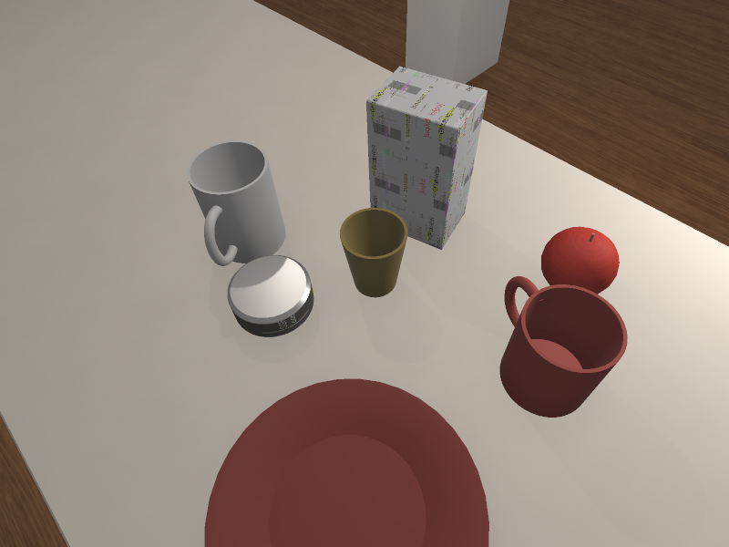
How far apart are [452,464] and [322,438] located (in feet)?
0.37

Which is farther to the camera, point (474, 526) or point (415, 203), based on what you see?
point (415, 203)

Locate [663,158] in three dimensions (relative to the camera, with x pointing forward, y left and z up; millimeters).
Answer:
(1664, -1033, 398)

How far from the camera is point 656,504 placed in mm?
387

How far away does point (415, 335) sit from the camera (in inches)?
19.15

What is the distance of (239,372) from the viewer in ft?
1.54

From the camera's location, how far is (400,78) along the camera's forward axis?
468 millimetres

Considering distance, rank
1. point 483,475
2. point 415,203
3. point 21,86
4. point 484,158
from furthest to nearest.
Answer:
point 21,86 → point 484,158 → point 415,203 → point 483,475

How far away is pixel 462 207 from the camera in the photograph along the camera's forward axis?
1.833ft

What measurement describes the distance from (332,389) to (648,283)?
35.2cm

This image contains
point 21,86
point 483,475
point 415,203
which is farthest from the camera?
point 21,86

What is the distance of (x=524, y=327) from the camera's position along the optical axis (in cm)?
38.2

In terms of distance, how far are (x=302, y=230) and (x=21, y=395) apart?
1.071 ft

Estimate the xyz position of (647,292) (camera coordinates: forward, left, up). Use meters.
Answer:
(0.507, -0.297, -0.020)

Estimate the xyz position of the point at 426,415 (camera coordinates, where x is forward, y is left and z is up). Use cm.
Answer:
(42.1, -5.4, -12.4)

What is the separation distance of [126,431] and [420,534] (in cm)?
27.5

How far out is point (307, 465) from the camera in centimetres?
41.1

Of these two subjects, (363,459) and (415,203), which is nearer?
(363,459)

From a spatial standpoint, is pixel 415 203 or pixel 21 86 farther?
pixel 21 86

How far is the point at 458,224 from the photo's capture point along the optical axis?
57.3cm

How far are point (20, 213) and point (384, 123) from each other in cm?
48.6

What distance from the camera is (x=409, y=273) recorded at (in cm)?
53.3

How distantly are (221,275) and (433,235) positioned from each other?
0.24 m
